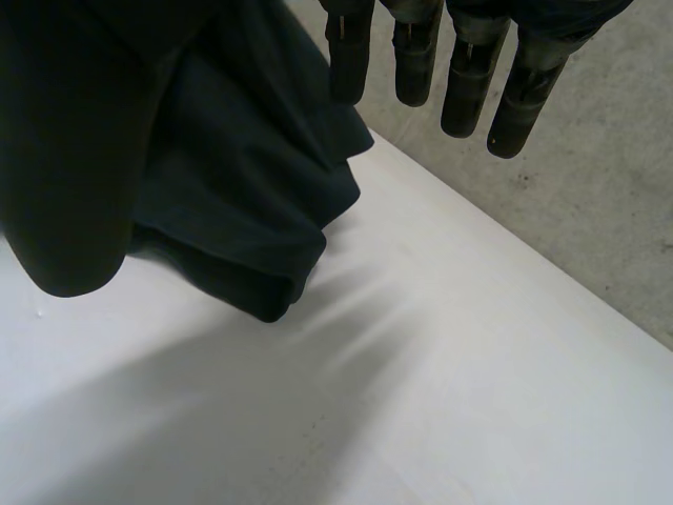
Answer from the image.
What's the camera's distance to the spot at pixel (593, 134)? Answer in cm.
approximately 57.1 centimeters
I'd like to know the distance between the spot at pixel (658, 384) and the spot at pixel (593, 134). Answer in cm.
approximately 33.1 centimeters
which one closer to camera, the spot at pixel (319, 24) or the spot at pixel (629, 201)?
the spot at pixel (629, 201)
